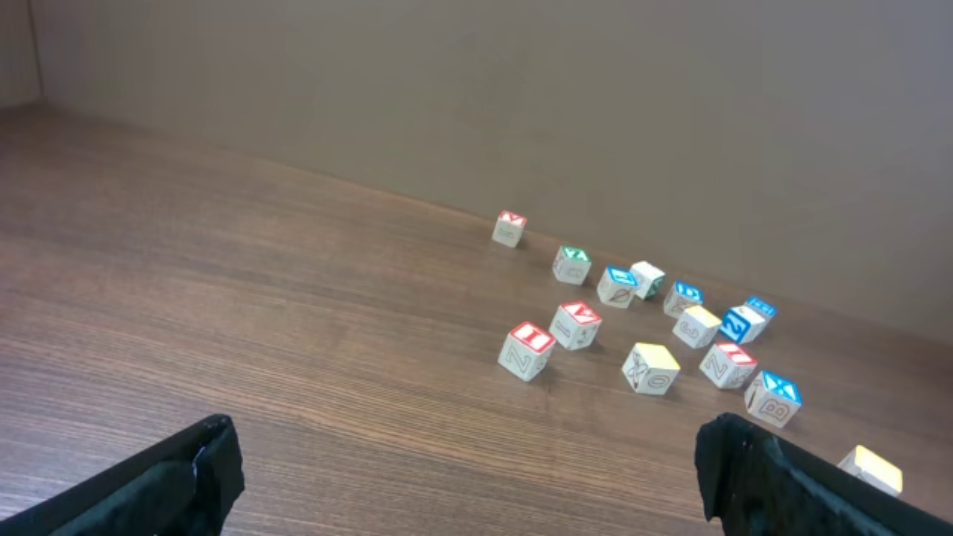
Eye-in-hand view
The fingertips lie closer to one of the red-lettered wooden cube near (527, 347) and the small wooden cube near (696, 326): the red-lettered wooden cube.
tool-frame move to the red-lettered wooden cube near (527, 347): Right: 3.8 cm, down: 14.3 cm, forward: 23.3 cm.
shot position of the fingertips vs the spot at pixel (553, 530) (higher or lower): Higher.
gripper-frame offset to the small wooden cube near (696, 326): Right: 21.8 cm, down: 19.2 cm, forward: 33.8 cm.
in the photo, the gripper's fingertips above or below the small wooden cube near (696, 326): Below.
